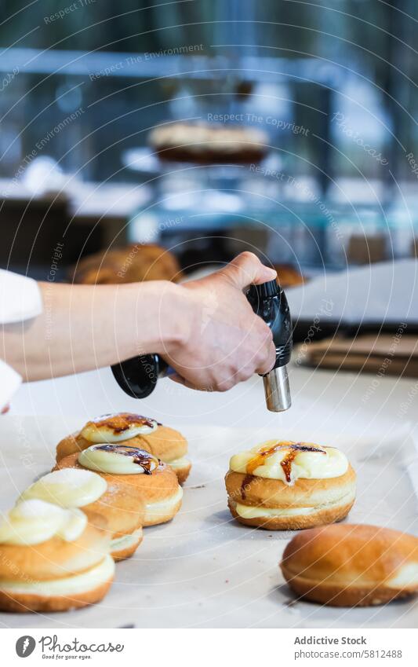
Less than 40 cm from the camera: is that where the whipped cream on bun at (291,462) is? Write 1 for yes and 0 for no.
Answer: 0
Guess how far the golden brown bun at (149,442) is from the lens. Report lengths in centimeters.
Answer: 90.0 cm
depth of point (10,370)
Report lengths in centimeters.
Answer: 68.0 cm
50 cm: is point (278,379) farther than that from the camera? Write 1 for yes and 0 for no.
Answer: 1
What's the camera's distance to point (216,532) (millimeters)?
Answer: 807 mm
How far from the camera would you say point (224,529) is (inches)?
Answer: 32.0 in
